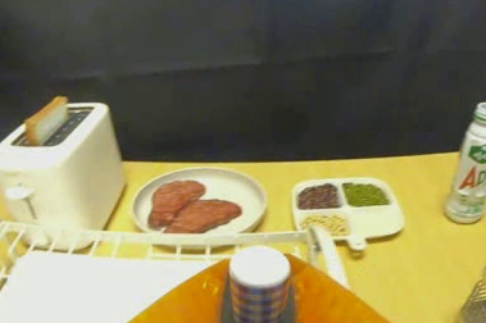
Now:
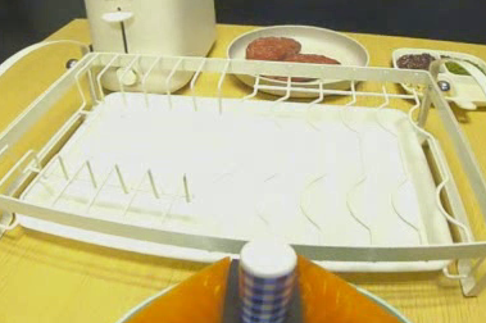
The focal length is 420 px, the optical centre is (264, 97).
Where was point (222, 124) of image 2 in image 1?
[124, 281]
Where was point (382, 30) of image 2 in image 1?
[288, 155]
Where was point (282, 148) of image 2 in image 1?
hidden
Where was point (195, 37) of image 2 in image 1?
[99, 196]
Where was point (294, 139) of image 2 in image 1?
hidden
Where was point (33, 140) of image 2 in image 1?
out of view
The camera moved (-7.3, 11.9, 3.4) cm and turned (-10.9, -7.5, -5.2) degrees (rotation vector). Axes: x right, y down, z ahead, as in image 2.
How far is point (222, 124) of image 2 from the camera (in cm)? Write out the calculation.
Match in image 1: (124, 281)
Lens distortion: too large to triangulate
Depth ≈ 43.8 cm
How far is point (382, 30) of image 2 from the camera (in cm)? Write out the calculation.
Match in image 1: (288, 155)
Lens distortion: too large to triangulate
Depth ≈ 81.1 cm
